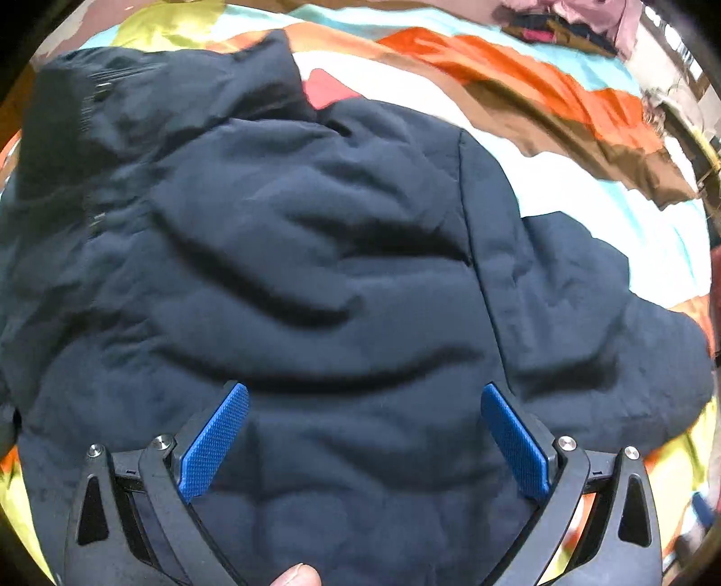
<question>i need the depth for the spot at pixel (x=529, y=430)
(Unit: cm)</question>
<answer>7.1 centimetres</answer>
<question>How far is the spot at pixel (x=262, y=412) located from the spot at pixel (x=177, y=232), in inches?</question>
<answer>4.0 inches</answer>
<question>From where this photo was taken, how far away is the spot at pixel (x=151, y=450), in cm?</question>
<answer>5.7 centimetres</answer>
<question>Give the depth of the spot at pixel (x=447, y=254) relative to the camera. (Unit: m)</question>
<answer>0.140 metres</answer>
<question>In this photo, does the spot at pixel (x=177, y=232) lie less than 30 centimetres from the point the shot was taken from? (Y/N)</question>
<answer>Y</answer>
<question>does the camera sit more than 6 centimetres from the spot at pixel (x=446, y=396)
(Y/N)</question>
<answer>Y</answer>
